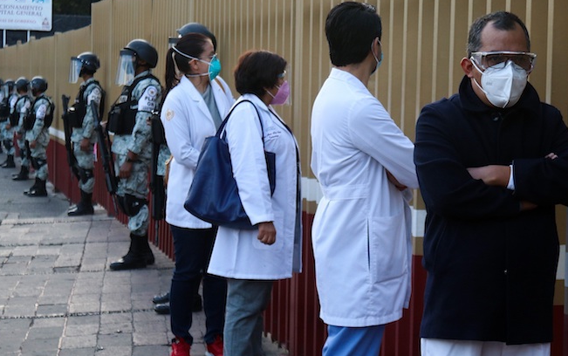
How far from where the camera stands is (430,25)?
4.25 meters

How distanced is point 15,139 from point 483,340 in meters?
23.9

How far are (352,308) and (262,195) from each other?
1049mm

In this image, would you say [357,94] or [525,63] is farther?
[357,94]

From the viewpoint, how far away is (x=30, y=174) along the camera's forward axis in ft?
70.9

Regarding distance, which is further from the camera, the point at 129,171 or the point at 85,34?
the point at 85,34

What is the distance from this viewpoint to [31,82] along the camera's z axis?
17884 millimetres

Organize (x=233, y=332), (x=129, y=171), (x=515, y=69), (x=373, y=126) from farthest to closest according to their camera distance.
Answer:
1. (x=129, y=171)
2. (x=233, y=332)
3. (x=373, y=126)
4. (x=515, y=69)

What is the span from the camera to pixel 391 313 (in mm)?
3743

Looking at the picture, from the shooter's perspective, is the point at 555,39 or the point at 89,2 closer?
the point at 555,39

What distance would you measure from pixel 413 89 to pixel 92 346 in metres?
3.01

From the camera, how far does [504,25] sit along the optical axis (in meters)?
3.11

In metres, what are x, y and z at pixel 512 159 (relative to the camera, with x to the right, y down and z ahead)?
(0.71, -0.06, 3.14)

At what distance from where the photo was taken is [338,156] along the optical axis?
3762mm

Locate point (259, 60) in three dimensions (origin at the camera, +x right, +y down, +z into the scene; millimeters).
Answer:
(-118, -568, 4915)

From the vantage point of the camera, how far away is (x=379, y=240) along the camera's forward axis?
371cm

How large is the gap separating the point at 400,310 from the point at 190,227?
2.38m

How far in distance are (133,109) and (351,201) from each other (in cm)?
526

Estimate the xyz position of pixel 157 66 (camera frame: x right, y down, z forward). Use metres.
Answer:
(-1.27, -1.12, 10.19)

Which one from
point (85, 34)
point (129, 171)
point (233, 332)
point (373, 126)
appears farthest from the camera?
point (85, 34)

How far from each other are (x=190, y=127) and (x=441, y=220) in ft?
10.4

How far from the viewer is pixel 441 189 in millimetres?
3116

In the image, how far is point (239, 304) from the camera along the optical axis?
4.87 meters
